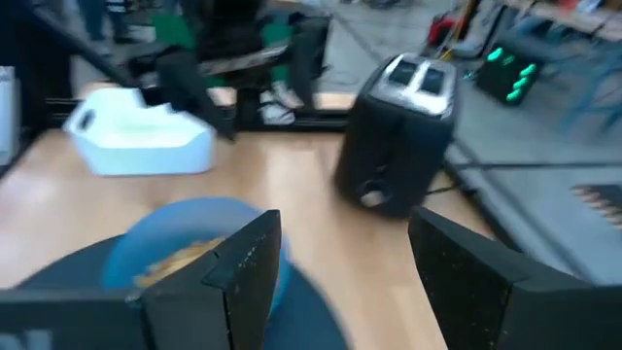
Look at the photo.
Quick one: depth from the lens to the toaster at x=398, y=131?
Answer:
~396 millimeters
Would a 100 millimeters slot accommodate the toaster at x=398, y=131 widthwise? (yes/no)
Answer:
no
